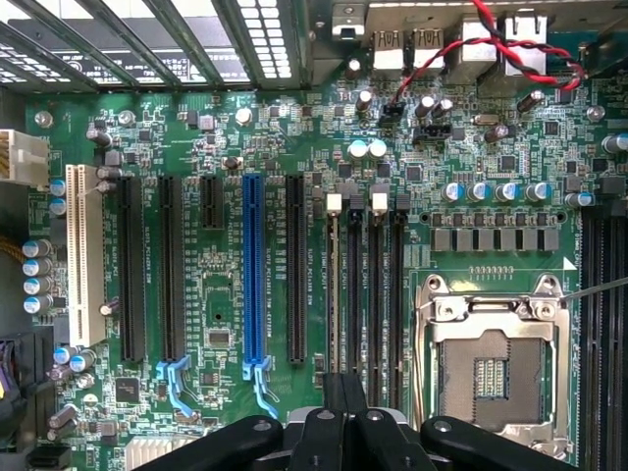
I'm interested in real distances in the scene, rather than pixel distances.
- Give an estimate of the distance between the spot at pixel (x=192, y=266) and the spot at pixel (x=550, y=243). Roughly is fine. Use a full sentence.
- The spot at pixel (x=550, y=243) lies at a distance from the spot at pixel (x=192, y=266) of about 7 inches.
- Depth estimate for the spot at pixel (x=550, y=243), please. Roughly is fine. Use a full sentence.
- The estimated depth of the spot at pixel (x=550, y=243) from the camera is 7 inches.
- For the log: distance between the spot at pixel (x=415, y=386) and the spot at pixel (x=307, y=154)? Roughly is fine. Use a full sentence.
- The direct distance between the spot at pixel (x=415, y=386) and the spot at pixel (x=307, y=154) works out to 5 inches.
- I'm wondering how far the spot at pixel (x=352, y=271) is from the spot at pixel (x=214, y=322). Roughly is fine. Use a full sentence.
- The direct distance between the spot at pixel (x=214, y=322) and the spot at pixel (x=352, y=271) works out to 3 inches.
